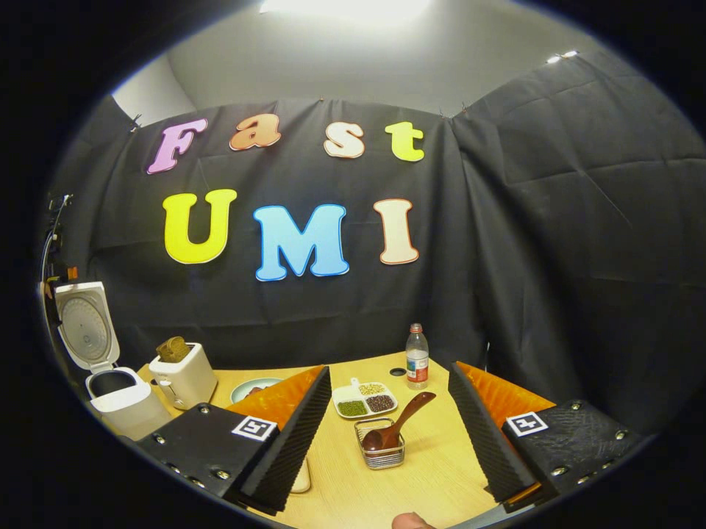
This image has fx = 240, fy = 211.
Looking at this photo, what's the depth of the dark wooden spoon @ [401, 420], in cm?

Roughly 29.3 centimetres from the viewpoint.

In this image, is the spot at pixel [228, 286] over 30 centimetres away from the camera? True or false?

true

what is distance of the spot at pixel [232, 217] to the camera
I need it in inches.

31.1 inches.

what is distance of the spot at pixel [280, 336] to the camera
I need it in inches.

The depth is 32.2 inches.

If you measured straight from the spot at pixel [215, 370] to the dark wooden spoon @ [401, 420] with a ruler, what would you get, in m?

Roughly 0.726 metres.

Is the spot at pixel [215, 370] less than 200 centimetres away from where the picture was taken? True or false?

true

